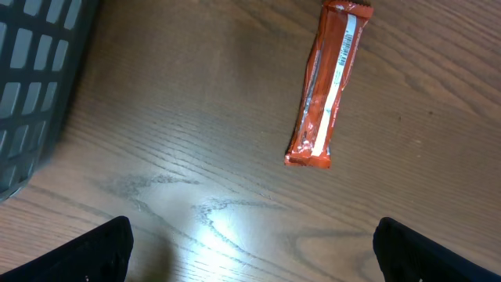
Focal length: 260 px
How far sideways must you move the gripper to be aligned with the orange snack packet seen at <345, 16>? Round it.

0.09 meters right, approximately.

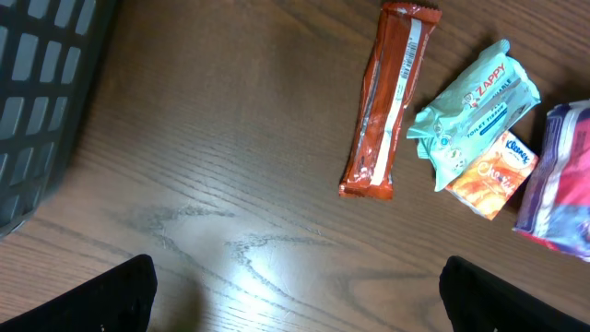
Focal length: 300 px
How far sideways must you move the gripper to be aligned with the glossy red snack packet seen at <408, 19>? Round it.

0.10 meters right, approximately.

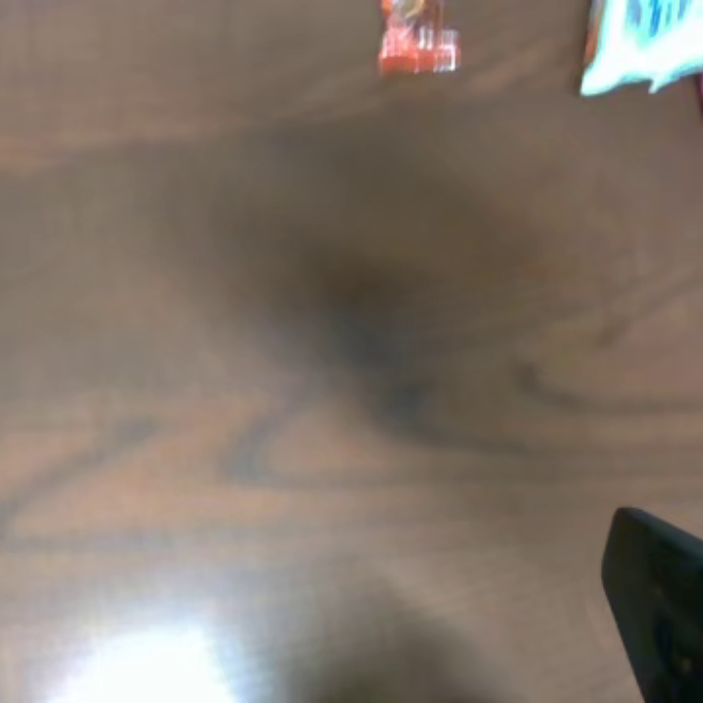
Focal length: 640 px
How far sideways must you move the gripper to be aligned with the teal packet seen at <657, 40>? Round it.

0.23 meters right, approximately.

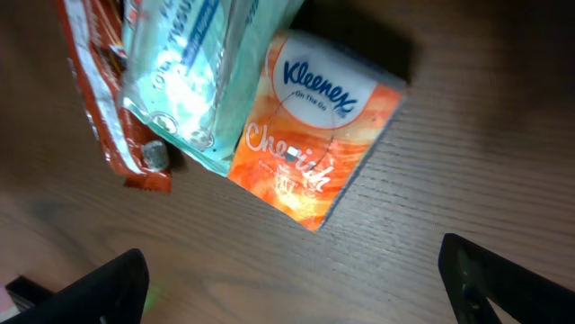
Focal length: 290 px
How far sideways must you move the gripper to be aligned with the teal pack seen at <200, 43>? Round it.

0.03 meters left, approximately.

